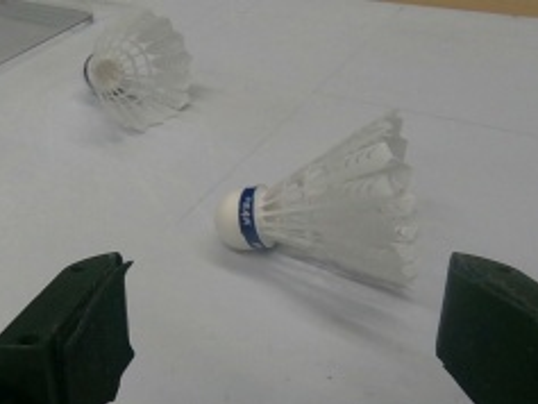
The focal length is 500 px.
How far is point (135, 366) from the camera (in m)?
0.179
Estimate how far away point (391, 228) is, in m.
0.155
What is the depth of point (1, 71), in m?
0.378
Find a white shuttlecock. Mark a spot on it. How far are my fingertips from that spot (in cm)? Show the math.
Where the fingertips would meet: at (283, 300), depth ≈ 11.2 cm
White shuttlecock: at (137, 64), depth ≈ 29.6 cm
Ahead = object depth - fingertip depth = 29.6 - 11.2 = 18.4 cm
Right of the fingertips ≈ -7.3 cm
Down from the fingertips ≈ -13.1 cm
Distance = sqrt(ahead^2 + right^2 + down^2) = sqrt(18.4^2 + (-7.3)^2 + (-13.1)^2) = 23.7 cm
